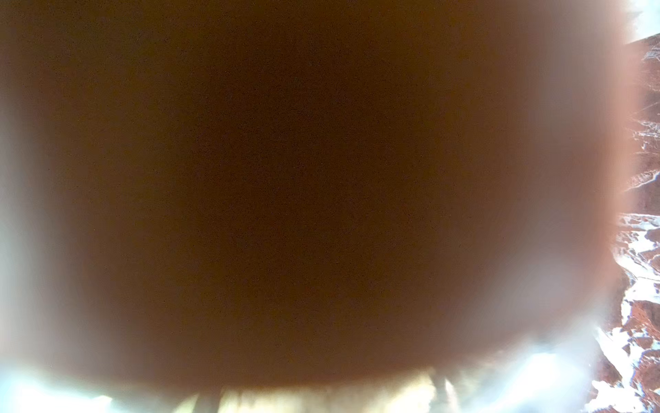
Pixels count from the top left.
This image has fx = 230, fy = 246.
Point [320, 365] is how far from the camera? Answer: 7.0 centimetres.
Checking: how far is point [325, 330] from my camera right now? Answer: 7.3 centimetres.
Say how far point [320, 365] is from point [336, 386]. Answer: 0.8 centimetres.
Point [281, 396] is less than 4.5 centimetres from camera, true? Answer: No.
